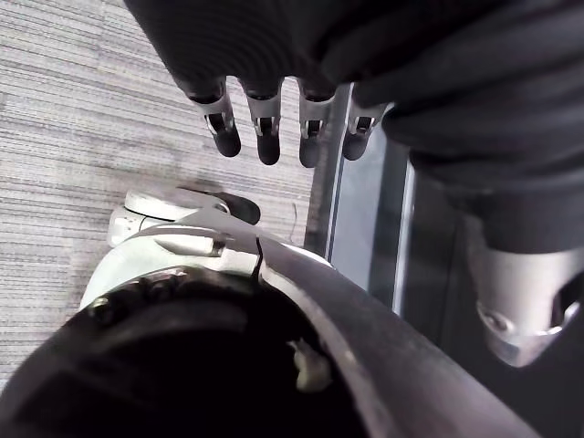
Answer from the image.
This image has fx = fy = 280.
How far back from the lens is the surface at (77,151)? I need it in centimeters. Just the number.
48.6

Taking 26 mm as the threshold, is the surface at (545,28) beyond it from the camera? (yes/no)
Yes.

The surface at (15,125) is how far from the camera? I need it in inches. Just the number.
17.8

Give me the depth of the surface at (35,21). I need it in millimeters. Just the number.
451

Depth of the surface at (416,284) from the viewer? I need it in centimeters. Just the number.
63.0

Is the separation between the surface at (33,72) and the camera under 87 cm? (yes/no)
Yes.

